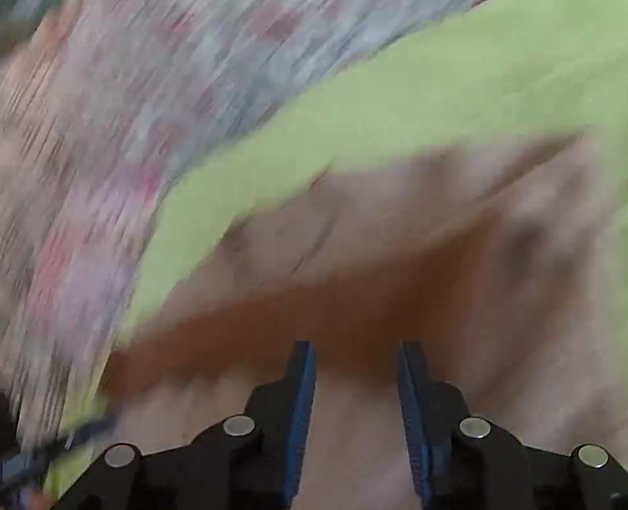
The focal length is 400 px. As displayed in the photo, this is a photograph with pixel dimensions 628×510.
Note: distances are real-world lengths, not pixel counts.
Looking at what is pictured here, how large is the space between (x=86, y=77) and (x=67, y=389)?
0.55 m

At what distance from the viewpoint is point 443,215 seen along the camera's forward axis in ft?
0.70

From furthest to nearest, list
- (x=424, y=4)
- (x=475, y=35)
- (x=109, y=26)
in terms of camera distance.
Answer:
(x=109, y=26) → (x=424, y=4) → (x=475, y=35)

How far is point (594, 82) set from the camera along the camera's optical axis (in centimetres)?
17.4

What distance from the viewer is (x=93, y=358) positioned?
0.59 meters

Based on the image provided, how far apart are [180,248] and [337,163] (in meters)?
0.29

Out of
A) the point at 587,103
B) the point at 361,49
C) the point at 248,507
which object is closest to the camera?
the point at 248,507

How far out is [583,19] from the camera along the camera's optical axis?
18.6 cm

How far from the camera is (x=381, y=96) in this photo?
320 mm

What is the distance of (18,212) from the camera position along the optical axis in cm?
62.8

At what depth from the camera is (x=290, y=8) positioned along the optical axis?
0.35 meters

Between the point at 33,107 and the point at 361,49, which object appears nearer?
the point at 361,49

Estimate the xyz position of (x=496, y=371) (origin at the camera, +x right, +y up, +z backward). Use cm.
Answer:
(6.9, -4.6, -13.7)

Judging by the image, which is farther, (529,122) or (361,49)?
(361,49)

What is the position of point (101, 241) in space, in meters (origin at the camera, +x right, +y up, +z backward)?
(-0.384, 0.023, -0.644)

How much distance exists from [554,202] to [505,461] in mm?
143

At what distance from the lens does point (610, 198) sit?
148 millimetres

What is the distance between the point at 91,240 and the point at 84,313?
0.432ft

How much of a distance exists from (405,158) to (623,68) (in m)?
0.17

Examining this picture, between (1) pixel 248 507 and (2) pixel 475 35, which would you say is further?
(2) pixel 475 35

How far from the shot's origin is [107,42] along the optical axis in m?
0.45

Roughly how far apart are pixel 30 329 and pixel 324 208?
0.68 m

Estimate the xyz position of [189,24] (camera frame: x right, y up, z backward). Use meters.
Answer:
(-0.150, 0.262, -0.387)
